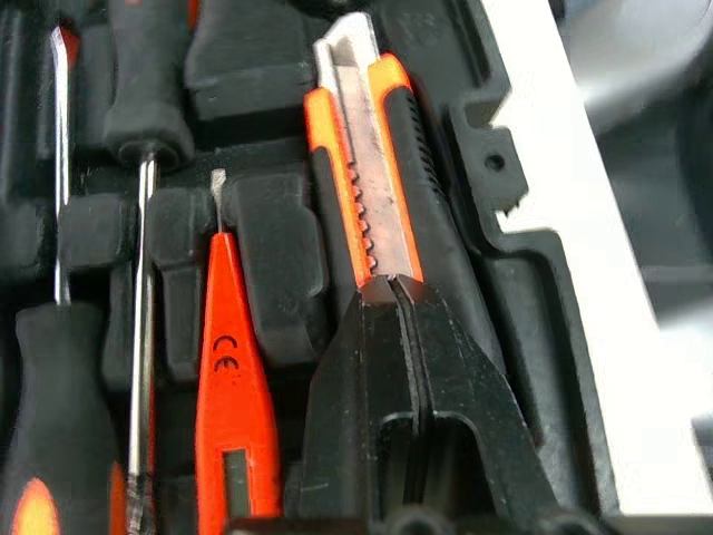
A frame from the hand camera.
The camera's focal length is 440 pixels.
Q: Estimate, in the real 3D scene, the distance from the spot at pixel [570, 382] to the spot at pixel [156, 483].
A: 9.7 cm
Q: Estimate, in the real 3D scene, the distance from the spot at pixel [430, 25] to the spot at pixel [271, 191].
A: 6.8 cm
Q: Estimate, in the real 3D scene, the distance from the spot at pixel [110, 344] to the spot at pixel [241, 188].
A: 5.0 cm
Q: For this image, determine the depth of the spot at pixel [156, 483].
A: 10.2 cm
